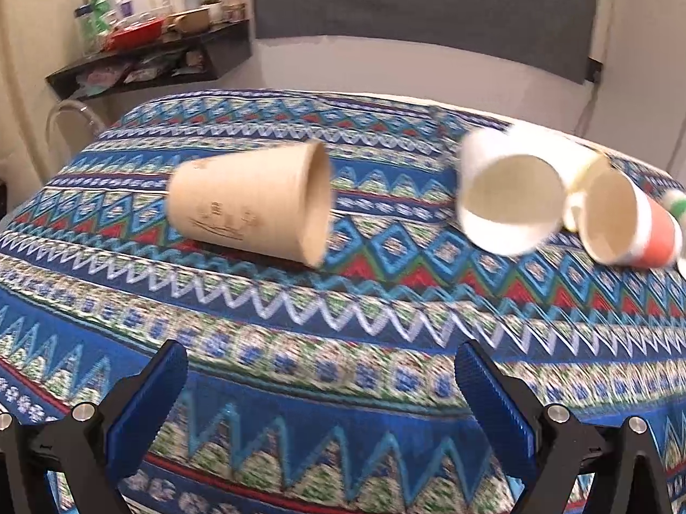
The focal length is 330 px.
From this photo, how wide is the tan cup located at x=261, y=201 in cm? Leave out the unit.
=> 5.3
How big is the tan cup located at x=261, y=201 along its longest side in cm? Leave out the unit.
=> 10.1
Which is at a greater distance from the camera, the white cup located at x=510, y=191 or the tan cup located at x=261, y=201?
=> white cup
